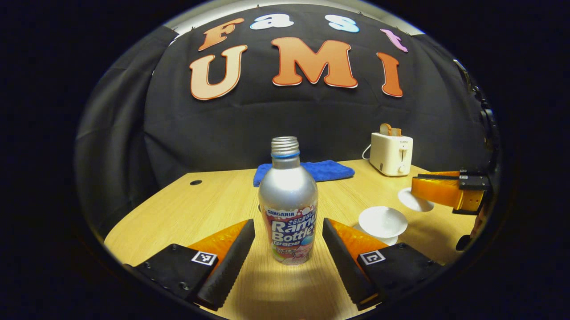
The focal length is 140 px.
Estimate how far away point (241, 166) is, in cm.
61.5
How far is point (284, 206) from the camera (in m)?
0.116
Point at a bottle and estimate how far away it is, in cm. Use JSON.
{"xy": [287, 186], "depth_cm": 11.8}
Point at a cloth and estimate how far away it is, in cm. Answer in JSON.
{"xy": [327, 170], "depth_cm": 46.6}
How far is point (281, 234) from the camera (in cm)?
12.9
